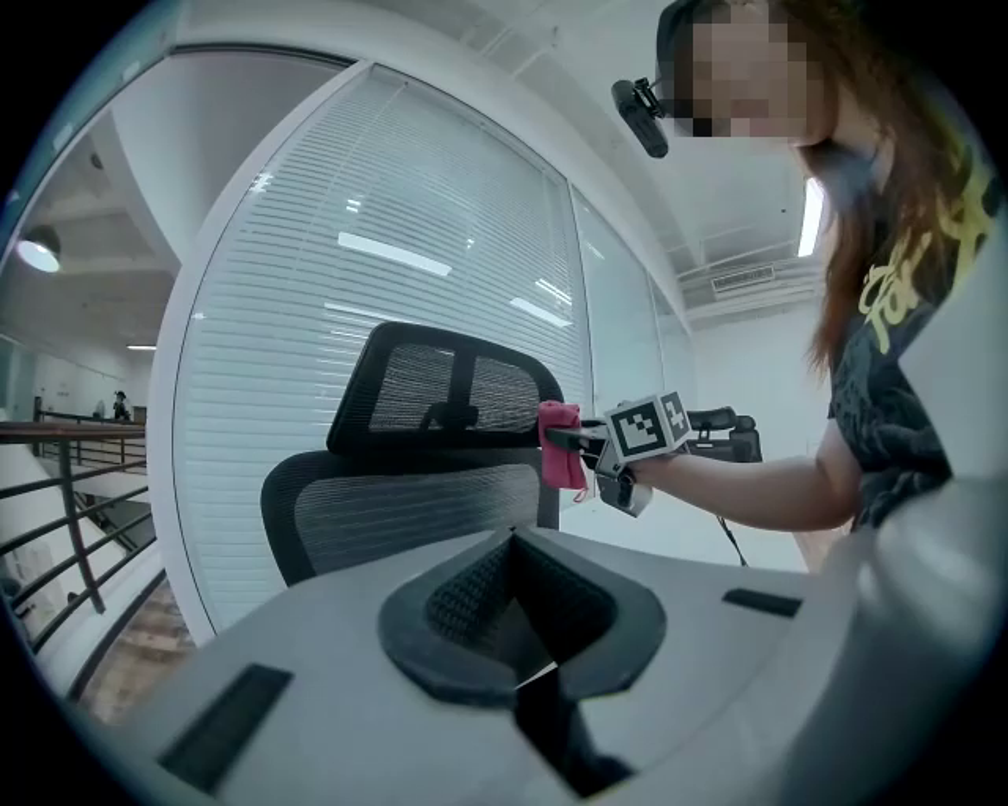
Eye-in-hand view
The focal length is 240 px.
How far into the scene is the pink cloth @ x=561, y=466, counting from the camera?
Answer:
36 centimetres
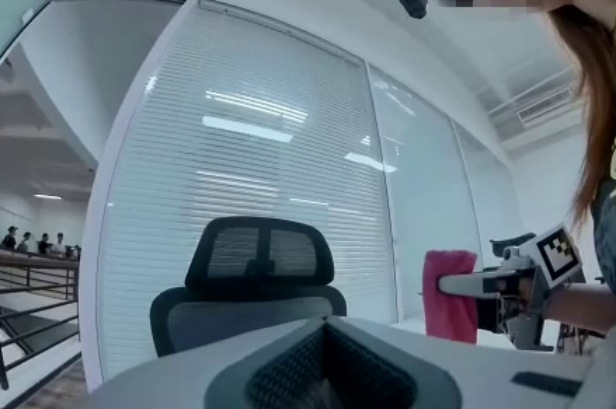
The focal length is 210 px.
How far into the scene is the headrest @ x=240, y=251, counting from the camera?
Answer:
48 centimetres
